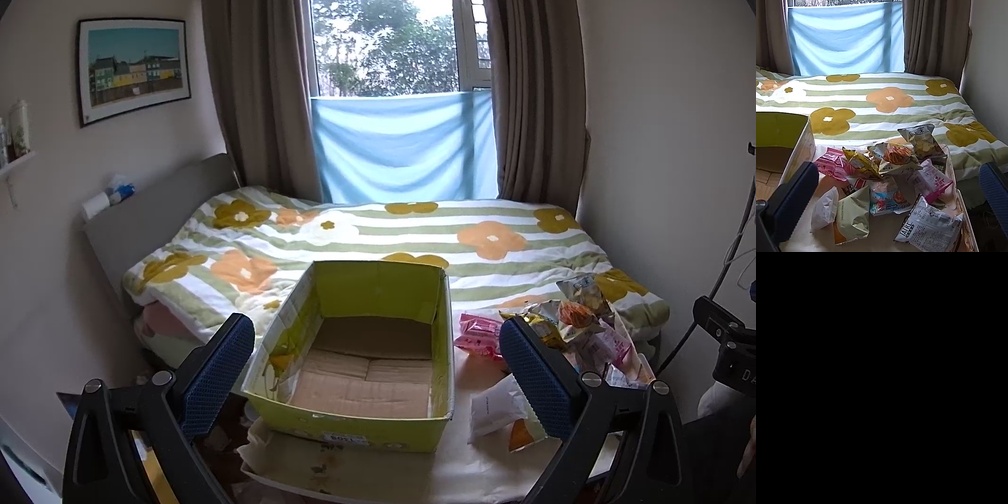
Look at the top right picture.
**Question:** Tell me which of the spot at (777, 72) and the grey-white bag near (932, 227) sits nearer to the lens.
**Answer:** The nearer one is the grey-white bag near (932, 227).

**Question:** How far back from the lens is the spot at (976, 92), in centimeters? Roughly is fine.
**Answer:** 126 centimeters from the camera.

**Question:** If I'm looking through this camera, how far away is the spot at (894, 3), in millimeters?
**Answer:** 1365 millimeters, roughly.

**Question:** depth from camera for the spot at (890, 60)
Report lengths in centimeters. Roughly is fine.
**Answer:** It's about 168 centimeters away.

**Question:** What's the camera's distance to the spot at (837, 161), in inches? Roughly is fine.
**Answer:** Depth: 19 inches.

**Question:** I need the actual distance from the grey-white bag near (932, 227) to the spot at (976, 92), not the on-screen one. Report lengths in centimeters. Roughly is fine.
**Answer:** I get 120 centimeters.

